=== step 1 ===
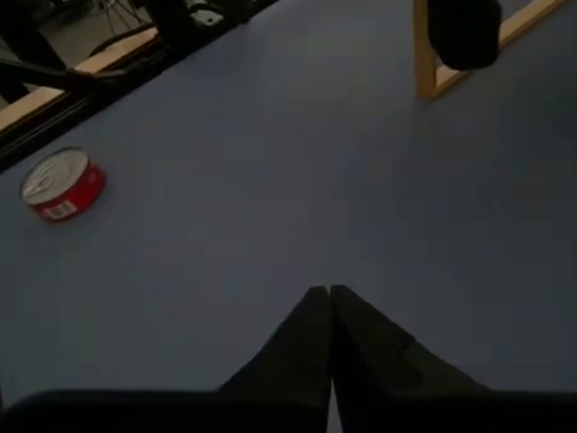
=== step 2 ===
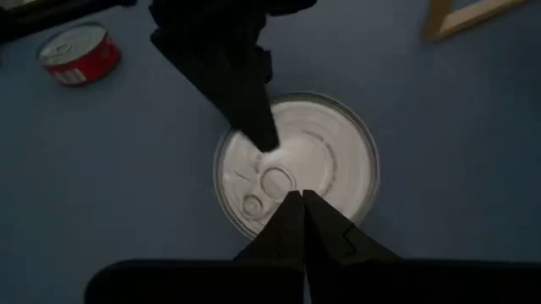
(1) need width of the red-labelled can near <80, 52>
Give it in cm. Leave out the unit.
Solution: 7.8
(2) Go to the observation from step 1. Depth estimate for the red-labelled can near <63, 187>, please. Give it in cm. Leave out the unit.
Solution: 44.0
